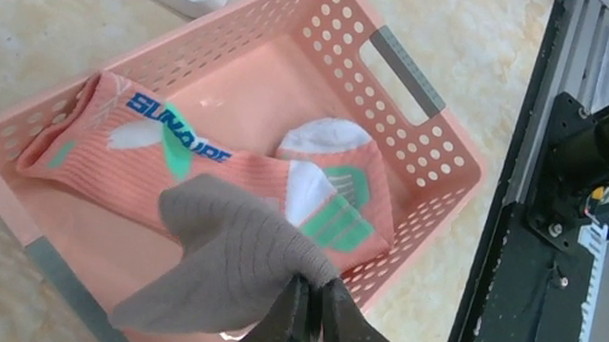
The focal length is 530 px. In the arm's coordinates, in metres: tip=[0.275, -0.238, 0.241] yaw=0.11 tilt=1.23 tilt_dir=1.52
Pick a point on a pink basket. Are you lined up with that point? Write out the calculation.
Pink basket: pixel (260, 69)
Spot straight below the gripper: (169, 326)
Gap right in the picture ≈ 0.053 m
Gap up in the picture ≈ 0.202 m
Picture right, in the arm's axes = (cos(yaw), sin(yaw)) = (cos(0.11), sin(0.11)) = (0.994, 0.110)
Picture up, in the arm's axes = (-sin(yaw), cos(yaw)) = (-0.110, 0.994)
Move = gap right × picture right + gap up × picture up = 0.053 × (0.994, 0.110) + 0.202 × (-0.110, 0.994) = (0.030, 0.207) m
Target = tip + move = (0.275, -0.238) + (0.030, 0.207) = (0.305, -0.031) m
Distance to move = √(0.030² + 0.207²) = 0.209 m
Lined up (within 0.02 m)? 0.209 ≥ 0.02, so no
